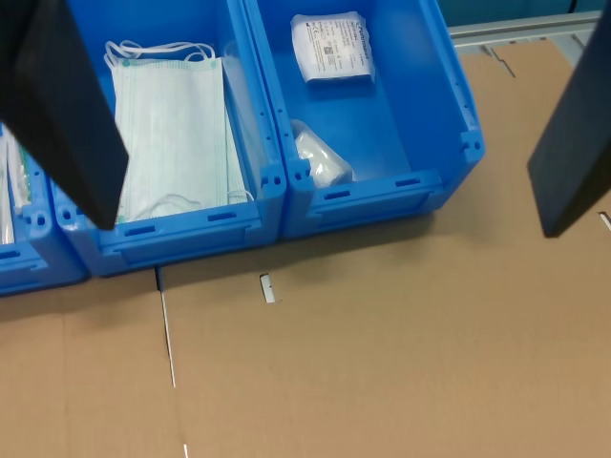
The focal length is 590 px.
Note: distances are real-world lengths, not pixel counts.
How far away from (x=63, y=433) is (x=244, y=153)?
10.04 inches

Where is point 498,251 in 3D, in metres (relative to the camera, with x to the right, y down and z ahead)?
(0.165, 0.021, 0.513)

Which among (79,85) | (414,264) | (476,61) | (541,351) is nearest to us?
(79,85)

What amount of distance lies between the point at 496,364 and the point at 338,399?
0.126m

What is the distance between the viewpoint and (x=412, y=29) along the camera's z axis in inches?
19.66

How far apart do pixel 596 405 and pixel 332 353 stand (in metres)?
0.197

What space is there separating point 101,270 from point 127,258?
0.025 m

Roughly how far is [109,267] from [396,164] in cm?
26.7

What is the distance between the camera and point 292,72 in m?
0.578

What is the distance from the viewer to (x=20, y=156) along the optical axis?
1.636ft

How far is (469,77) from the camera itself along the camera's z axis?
64.5 cm

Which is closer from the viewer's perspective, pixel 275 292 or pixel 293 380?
pixel 293 380

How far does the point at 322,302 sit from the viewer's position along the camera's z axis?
47.1cm

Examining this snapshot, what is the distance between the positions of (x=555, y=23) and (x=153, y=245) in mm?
568

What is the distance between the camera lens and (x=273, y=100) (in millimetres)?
422

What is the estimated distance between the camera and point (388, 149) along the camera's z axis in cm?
55.2

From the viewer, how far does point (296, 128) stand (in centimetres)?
47.5

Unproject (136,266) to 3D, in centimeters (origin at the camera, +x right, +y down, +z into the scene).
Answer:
(-13.2, 3.0, 45.6)

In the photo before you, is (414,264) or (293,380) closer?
(293,380)

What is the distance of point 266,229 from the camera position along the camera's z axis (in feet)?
1.494

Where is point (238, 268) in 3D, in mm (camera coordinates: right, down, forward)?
(-57, 34, 483)

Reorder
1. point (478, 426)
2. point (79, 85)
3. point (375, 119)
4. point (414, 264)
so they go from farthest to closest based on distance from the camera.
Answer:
point (375, 119) > point (414, 264) > point (478, 426) > point (79, 85)

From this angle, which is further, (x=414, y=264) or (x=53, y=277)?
(x=414, y=264)
